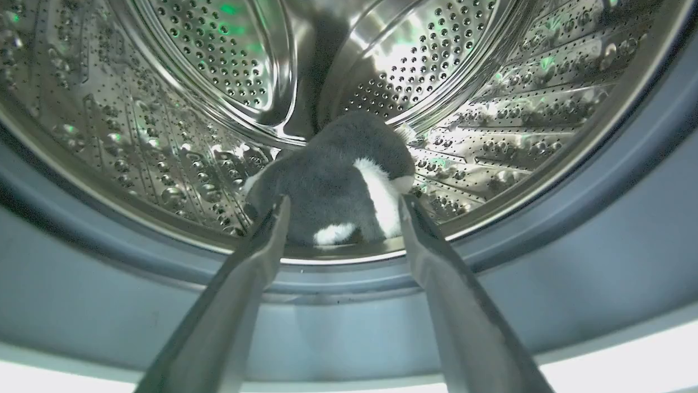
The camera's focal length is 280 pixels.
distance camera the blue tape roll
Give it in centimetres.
not visible
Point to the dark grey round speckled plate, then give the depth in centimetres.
dark grey round speckled plate not found
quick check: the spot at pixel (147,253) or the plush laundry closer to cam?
the spot at pixel (147,253)
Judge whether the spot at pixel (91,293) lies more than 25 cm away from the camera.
no
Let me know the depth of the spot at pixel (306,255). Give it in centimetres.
23 cm
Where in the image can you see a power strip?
not in the image
